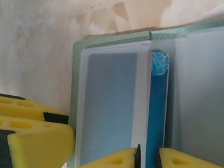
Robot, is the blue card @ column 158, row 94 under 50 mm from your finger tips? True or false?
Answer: true
